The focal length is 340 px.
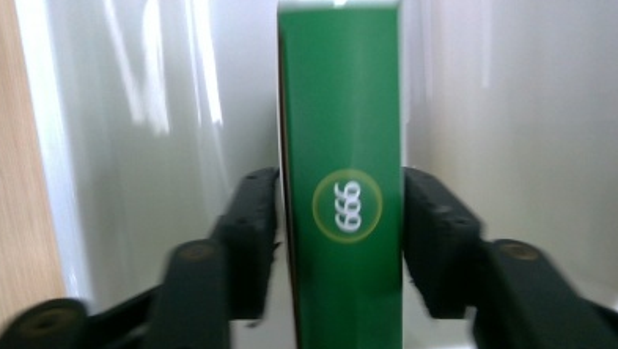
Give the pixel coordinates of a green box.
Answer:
(342,146)

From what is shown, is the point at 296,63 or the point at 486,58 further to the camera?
the point at 486,58

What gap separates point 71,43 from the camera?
0.206m

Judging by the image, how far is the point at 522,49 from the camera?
0.232 metres

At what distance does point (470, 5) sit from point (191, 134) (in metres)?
0.203

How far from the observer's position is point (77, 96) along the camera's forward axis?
21.0cm

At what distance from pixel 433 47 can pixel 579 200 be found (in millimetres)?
153

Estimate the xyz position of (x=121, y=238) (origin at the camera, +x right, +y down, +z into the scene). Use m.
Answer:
(-0.121, 0.041, 0.220)

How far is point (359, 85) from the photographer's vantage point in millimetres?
77

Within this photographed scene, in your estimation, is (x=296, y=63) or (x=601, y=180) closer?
(x=296, y=63)

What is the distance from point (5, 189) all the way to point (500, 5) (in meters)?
0.341

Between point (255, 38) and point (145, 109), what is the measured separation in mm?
82

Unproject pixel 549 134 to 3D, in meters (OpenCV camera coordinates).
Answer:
(0.168, -0.028, 0.237)

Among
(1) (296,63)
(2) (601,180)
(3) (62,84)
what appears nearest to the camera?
(1) (296,63)

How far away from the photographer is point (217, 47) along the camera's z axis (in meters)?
0.215

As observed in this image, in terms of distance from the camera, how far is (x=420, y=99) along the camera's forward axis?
227 mm

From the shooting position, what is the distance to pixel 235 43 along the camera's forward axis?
0.707ft

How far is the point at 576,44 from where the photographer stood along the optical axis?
231 mm
